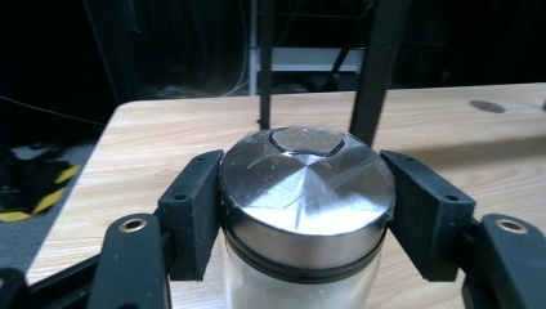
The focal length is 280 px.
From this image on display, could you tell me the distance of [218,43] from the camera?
1886mm

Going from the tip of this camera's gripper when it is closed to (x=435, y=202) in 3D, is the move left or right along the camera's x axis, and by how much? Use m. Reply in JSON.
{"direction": "right", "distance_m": 0.031}

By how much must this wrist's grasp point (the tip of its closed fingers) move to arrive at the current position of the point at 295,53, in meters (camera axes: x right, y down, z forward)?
(0.138, -0.678, 1.731)

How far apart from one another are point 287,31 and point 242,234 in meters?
1.945

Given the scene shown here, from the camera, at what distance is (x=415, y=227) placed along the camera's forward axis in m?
0.078

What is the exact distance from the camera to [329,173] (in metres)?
0.082

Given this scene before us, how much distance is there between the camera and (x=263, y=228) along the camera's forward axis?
0.069m

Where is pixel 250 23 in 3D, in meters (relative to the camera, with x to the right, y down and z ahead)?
(-0.146, -0.843, 1.791)

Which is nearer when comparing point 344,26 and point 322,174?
point 322,174

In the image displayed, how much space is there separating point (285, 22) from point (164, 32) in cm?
79.8

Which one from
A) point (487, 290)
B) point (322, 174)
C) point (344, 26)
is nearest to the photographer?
point (487, 290)

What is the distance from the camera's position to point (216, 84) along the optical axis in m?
2.027

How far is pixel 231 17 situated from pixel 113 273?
1997mm

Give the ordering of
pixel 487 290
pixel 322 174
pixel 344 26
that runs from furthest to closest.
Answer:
pixel 344 26
pixel 322 174
pixel 487 290

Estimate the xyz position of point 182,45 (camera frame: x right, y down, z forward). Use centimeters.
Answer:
(-61.5, -73.9, 188.2)

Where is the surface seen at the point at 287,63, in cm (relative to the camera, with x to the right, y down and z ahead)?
(9.7, -61.0, 186.7)

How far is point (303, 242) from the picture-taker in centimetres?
6.7

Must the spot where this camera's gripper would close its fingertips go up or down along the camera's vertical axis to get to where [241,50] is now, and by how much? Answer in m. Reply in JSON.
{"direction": "up", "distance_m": 0.724}

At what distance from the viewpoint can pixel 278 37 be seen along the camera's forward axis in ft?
6.059

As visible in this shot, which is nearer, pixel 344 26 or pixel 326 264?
pixel 326 264

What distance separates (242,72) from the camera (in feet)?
6.591

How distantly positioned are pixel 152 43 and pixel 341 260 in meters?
2.112

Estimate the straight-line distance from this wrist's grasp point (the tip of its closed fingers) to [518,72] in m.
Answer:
1.553

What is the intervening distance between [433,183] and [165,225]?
7.2 cm

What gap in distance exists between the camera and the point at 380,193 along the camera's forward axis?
0.259ft

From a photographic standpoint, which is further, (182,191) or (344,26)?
(344,26)

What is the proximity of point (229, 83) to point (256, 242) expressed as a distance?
205.8 centimetres
